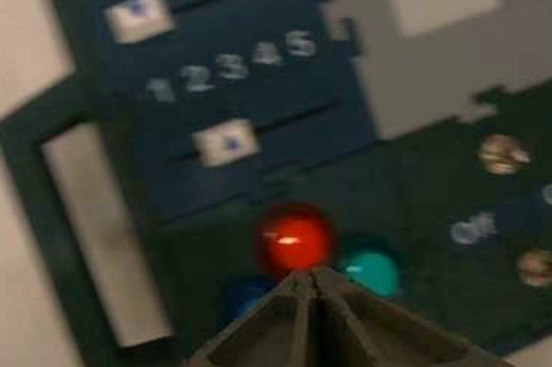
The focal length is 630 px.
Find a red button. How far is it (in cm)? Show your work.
Position in the image: (297, 235)
Endpoints: (263, 246), (329, 228)
Size in the image = √((329 − 263)² + (246 − 228)²) = 68 px
True size ≈ 2.8 cm
Depth = focal length × true size / size in the image = 630 × 2.8 / 68 = 25.9 cm
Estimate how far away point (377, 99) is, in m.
0.267
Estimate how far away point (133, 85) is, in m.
0.247
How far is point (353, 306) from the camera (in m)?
0.112
